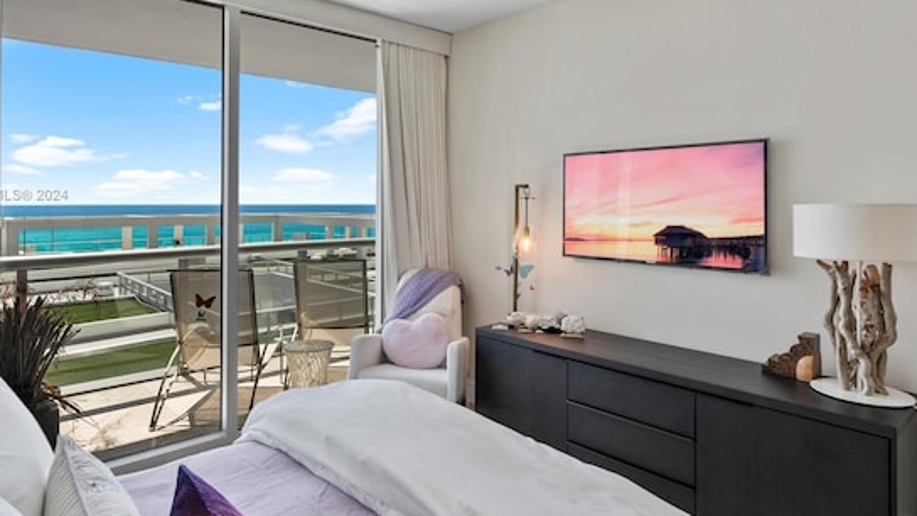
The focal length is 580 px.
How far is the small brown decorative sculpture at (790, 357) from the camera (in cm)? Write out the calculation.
Endpoints: (762, 365), (821, 365)
True size ≈ 24.3 cm
Size in pixels = 821 − 762 = 59 px
Distance from the camera = focal length × true size / size in pixels = 580 × 24.3 / 59 = 238.9 cm
